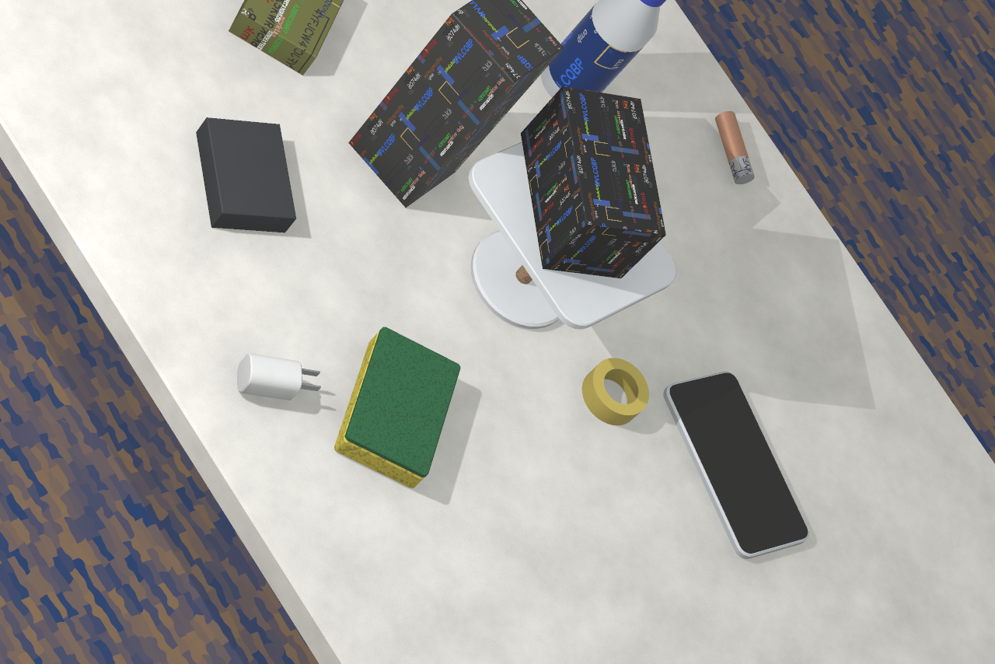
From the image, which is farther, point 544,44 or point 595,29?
point 595,29

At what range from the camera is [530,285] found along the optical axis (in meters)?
2.227

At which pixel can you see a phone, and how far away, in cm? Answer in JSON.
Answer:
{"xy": [736, 464], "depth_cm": 223.9}

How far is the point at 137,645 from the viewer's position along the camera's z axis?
2.724 metres

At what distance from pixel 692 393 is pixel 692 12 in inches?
53.02

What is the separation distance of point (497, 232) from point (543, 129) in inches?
5.12

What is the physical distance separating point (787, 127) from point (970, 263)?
30.0 cm

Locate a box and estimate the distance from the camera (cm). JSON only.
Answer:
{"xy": [454, 95], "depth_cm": 211.3}

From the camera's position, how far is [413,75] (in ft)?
6.989

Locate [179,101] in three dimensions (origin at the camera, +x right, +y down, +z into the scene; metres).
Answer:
(-0.252, -0.183, 2.160)

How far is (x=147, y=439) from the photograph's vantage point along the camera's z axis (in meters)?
2.841

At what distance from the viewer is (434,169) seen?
2170 millimetres

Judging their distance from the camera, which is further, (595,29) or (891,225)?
(891,225)

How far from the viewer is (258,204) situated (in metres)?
2.117

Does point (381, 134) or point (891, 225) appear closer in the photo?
point (381, 134)

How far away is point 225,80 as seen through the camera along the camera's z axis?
7.188 feet

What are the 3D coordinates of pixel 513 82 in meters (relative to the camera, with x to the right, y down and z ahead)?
(0.012, -0.190, 2.066)

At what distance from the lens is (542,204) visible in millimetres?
2129

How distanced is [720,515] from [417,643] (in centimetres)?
31.5
